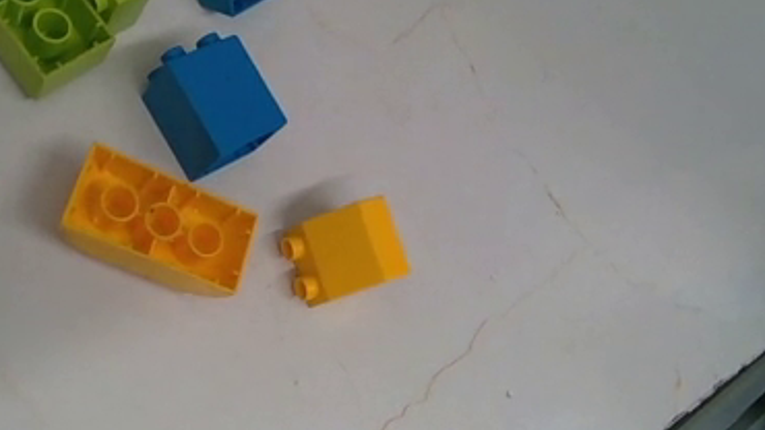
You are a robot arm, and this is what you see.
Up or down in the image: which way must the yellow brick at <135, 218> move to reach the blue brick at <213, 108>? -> up
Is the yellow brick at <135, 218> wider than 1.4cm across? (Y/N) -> Y
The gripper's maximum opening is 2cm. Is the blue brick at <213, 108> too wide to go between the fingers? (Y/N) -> Y
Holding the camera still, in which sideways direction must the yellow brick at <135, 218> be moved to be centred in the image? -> right
